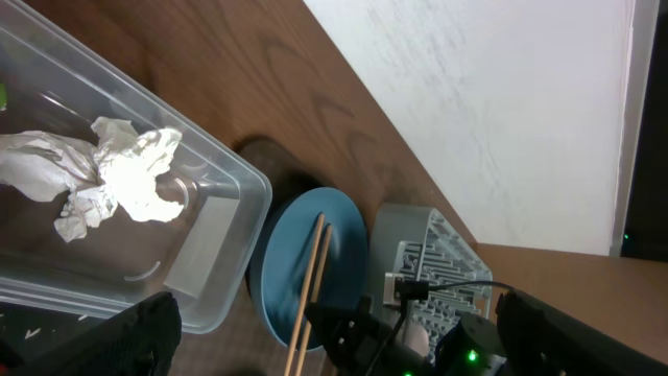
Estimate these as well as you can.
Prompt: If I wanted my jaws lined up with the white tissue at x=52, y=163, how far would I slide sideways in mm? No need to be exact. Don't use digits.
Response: Left one hundred eighty-eight millimetres

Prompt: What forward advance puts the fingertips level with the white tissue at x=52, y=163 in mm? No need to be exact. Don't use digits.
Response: One hundred thirty-six millimetres

